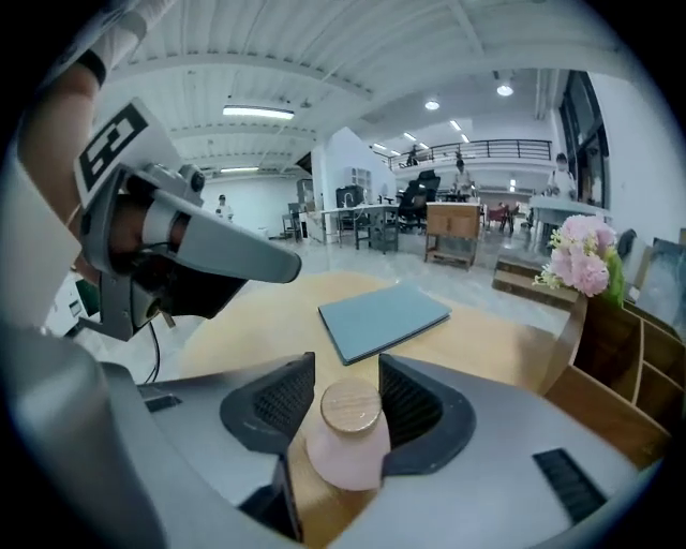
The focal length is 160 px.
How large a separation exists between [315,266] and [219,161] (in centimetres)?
458.6

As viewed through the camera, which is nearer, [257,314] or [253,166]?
[257,314]

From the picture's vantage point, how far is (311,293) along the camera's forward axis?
1.374 ft

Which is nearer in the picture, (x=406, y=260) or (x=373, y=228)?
(x=406, y=260)

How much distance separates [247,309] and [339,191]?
384.8cm

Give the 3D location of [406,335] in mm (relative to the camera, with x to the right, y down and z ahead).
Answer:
(90, 90, 228)

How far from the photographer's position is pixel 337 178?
12.814 feet

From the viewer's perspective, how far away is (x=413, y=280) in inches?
61.81

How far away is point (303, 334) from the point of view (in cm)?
27.3

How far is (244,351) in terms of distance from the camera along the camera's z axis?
232mm

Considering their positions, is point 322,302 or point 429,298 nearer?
point 429,298

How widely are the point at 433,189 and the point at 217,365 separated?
3168 millimetres

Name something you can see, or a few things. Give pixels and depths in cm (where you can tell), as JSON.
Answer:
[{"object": "small pink container", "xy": [348, 451]}, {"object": "bench", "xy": [488, 344], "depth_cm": 19.0}, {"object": "wooden lid", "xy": [351, 409]}]

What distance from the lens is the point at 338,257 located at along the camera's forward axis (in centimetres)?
259.2

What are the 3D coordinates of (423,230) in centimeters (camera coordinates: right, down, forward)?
(133.0, -77.9, 258.5)

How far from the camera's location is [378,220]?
260.9 cm

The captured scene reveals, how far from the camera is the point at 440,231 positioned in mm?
1744

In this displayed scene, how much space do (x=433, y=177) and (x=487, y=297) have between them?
7.619ft
